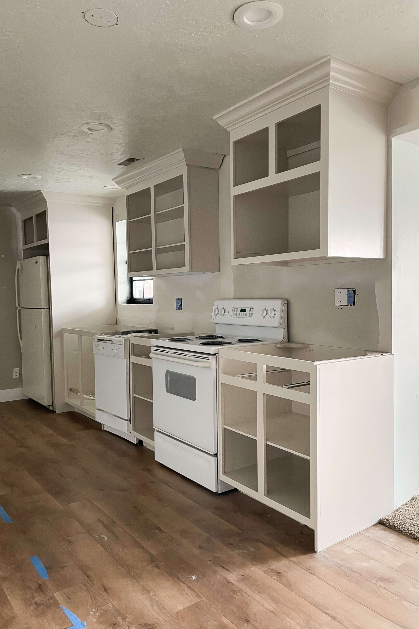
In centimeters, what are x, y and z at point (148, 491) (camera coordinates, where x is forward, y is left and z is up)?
(302, 39, -113)

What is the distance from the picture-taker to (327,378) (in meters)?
2.24

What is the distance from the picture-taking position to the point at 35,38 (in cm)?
196

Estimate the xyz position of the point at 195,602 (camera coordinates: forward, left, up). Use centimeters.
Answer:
(193, 6, -118)

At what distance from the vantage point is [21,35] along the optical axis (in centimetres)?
194

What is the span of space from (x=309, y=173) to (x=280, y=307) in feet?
3.41

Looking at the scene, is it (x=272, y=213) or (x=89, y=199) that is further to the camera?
(x=89, y=199)

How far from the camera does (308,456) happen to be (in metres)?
2.32

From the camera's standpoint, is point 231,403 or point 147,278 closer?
point 231,403

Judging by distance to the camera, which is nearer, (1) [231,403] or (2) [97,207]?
(1) [231,403]

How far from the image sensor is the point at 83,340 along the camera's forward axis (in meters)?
4.98

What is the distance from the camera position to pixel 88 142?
10.8ft

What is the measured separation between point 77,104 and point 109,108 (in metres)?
0.18

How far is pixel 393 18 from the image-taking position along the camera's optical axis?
186cm

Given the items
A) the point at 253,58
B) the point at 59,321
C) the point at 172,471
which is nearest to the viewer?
the point at 253,58

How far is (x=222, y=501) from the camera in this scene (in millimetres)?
2848

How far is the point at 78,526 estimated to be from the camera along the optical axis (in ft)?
8.51

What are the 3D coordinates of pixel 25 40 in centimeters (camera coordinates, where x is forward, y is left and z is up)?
(197, 77, 115)

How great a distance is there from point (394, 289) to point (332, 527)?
1263 mm

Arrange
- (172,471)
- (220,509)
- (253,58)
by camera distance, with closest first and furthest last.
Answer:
(253,58), (220,509), (172,471)

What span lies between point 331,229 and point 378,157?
548 millimetres

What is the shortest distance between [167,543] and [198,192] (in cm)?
248

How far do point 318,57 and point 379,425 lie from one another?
6.07 ft
